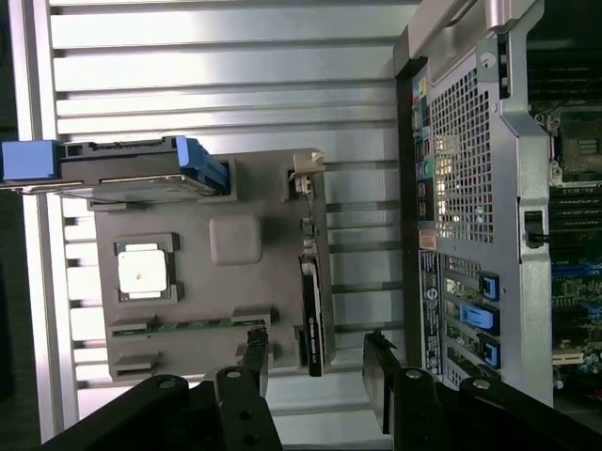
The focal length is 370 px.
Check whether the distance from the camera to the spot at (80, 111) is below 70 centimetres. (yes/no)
Yes
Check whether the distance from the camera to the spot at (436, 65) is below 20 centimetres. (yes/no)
No
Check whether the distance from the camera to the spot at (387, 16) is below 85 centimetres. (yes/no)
Yes
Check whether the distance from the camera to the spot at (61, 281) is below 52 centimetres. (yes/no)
Yes
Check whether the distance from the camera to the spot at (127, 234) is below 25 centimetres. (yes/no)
No
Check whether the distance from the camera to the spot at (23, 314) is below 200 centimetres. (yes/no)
Yes
